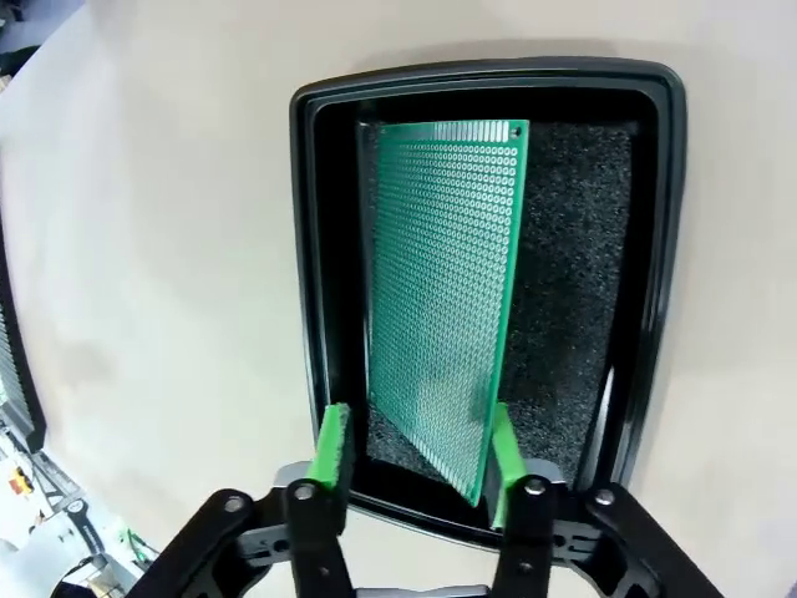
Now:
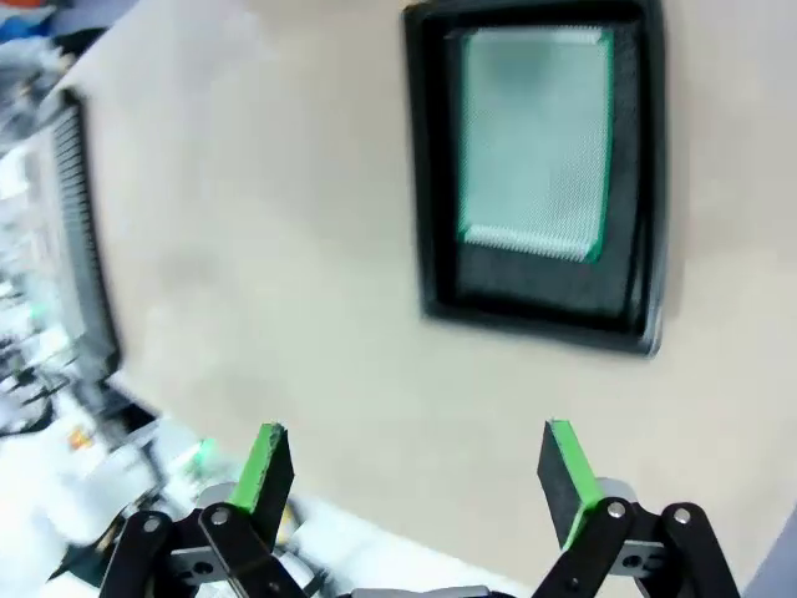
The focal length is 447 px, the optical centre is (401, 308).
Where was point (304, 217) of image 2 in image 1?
[194, 341]
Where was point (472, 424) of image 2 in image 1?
[396, 577]
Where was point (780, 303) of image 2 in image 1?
[761, 483]
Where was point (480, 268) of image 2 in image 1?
[388, 440]
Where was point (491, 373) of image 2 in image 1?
[413, 537]
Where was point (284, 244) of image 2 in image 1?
[177, 366]
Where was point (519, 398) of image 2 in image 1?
[447, 562]
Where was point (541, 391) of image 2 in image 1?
[470, 560]
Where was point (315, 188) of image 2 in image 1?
[203, 311]
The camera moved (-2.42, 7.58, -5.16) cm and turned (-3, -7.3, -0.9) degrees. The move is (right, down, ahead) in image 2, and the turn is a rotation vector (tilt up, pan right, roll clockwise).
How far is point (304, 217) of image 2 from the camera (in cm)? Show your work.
Match in image 1: (194, 341)
Lens distortion: too large to triangulate
Estimated depth ≈ 33.7 cm
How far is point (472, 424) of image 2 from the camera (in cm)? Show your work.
Match in image 1: (396, 577)
Lens distortion: too large to triangulate
Estimated depth ≈ 30.9 cm
